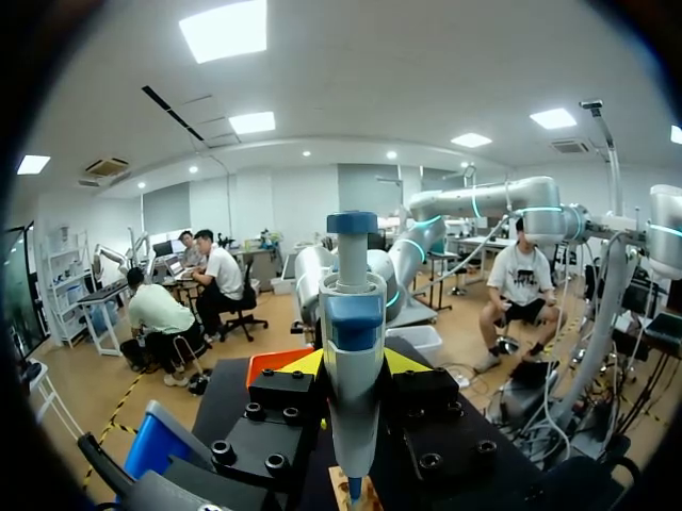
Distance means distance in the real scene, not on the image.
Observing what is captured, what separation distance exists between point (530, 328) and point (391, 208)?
4551mm

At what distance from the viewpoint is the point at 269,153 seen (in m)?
3.682

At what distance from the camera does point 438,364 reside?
1.667m

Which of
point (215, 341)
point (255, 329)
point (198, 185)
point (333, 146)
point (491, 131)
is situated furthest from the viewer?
point (198, 185)

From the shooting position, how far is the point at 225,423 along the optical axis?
1.282 ft

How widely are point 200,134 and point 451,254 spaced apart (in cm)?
372.0

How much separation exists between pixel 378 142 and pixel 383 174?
6.351 feet

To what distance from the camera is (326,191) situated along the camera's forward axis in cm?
521.4

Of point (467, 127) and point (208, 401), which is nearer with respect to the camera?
point (208, 401)

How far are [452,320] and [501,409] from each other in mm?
1606

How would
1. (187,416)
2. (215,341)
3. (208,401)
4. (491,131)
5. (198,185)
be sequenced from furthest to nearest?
(198,185), (491,131), (215,341), (187,416), (208,401)

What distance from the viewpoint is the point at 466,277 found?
3.710 metres

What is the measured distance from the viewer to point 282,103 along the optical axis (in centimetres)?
206.9

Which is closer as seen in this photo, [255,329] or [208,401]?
[208,401]

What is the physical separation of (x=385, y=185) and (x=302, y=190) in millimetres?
2147

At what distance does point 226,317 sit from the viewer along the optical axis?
2.707 m

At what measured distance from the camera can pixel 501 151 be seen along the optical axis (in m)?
3.748

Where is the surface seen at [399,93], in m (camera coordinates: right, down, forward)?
(0.552, -2.009, 2.009)

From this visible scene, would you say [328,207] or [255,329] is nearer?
[255,329]

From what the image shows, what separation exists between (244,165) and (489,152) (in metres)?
5.458

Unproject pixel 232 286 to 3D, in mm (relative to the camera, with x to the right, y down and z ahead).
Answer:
(-1214, 210, 2090)

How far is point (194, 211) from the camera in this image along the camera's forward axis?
435.0 centimetres

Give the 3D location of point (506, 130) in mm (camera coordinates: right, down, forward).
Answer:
(2571, -2258, 2571)
